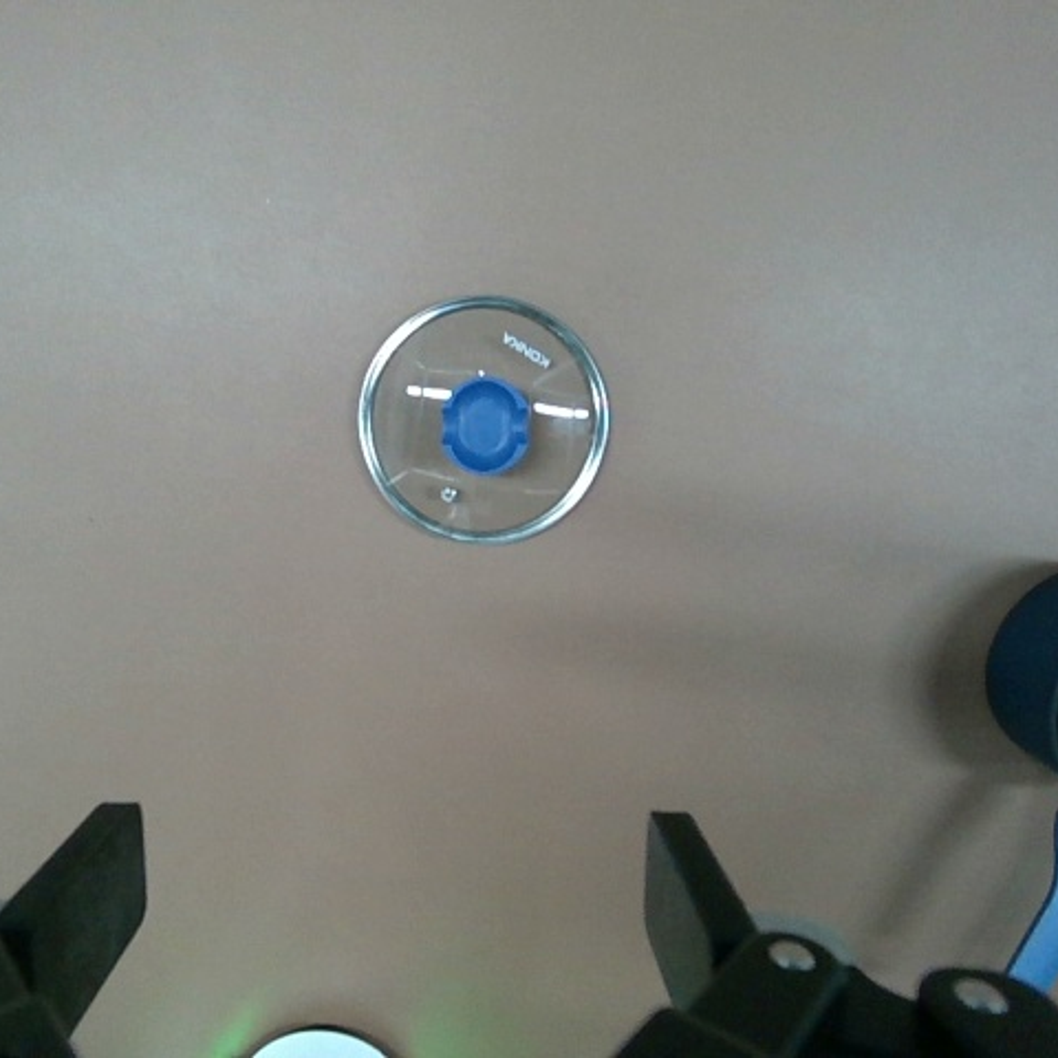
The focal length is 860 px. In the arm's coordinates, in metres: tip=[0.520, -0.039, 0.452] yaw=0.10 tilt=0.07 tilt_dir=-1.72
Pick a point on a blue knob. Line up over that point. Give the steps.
Blue knob: pixel (483, 413)
Going straight down, the gripper lands at: (447, 524)
Error right in the image ≈ 0.025 m
Error up in the image ≈ 0.079 m
Image right, in the arm's axes = (cos(yaw), sin(yaw)) = (cos(0.10), sin(0.10)) = (0.995, 0.100)
Image up, in the arm's axes = (-sin(yaw), cos(yaw)) = (-0.100, 0.995)
Move = error right · image right + error up · image up = 0.025 · (0.995, 0.100) + 0.079 · (-0.100, 0.995) = (0.017, 0.081) m
Goal = tip + move = (0.520, -0.039) + (0.017, 0.081) = (0.537, 0.042) m
Length of the move = √(0.017² + 0.081²) = 0.083 m
Lined up already (within 0.02 m)? 0.083 ≥ 0.02, so no
